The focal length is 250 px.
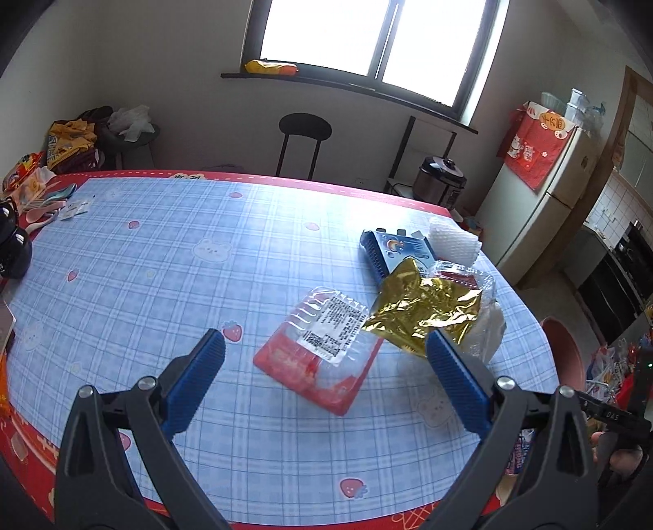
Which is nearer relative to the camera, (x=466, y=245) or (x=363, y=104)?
(x=466, y=245)

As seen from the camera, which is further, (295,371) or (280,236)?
(280,236)

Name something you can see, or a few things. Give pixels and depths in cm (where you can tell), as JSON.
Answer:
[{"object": "blue carton", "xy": [392, 249], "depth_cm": 40.6}, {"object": "crumpled gold foil wrapper", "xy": [425, 310], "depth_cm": 29.2}, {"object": "white foam net", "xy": [453, 243]}, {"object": "brown bin", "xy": [561, 351]}, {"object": "blue checked tabletop", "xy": [163, 261], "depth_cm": 33.7}, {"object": "clear plastic wrapper", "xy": [469, 277]}]

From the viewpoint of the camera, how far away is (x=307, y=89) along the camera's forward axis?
103.3 cm

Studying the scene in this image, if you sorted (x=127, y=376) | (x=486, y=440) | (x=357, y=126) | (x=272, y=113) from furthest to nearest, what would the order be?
(x=357, y=126)
(x=272, y=113)
(x=127, y=376)
(x=486, y=440)

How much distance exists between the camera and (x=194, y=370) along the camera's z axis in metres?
0.078

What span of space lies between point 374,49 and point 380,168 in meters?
0.769

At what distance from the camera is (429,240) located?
1.595 ft

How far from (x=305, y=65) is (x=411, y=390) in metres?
1.431

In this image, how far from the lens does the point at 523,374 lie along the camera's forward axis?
0.301m

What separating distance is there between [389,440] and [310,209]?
43.3 centimetres

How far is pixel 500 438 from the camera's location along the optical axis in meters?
0.041

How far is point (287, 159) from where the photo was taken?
1.310 m

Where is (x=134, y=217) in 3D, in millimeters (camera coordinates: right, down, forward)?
(-383, -89, 387)

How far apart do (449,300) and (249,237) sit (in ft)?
1.081

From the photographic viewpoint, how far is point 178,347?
0.254 m

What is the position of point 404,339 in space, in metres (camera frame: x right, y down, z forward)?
(0.089, 0.090, 0.272)

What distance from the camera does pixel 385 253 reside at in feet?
1.294
